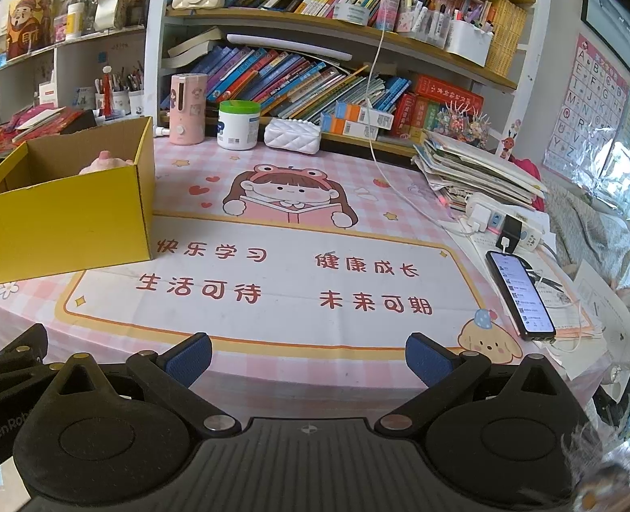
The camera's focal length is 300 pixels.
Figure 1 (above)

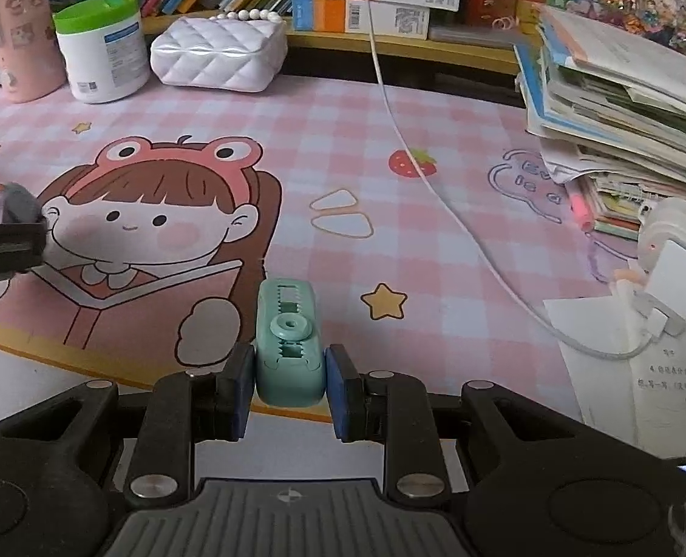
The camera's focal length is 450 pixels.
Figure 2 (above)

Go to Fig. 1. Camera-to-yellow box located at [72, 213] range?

22.8 cm

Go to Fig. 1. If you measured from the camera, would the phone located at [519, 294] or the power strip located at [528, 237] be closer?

The phone

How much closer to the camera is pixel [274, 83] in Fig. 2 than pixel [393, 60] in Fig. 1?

29.2 cm

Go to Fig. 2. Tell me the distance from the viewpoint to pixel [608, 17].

37.0 cm

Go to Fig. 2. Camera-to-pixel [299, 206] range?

30.1 cm

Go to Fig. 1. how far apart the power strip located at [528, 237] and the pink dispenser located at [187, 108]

74.2 cm

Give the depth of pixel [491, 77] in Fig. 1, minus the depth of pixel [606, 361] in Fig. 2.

36.1 cm

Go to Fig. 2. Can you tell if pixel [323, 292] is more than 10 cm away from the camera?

Yes

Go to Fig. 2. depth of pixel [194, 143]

34.6 cm

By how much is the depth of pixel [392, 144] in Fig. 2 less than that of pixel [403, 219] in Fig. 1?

13.8 cm

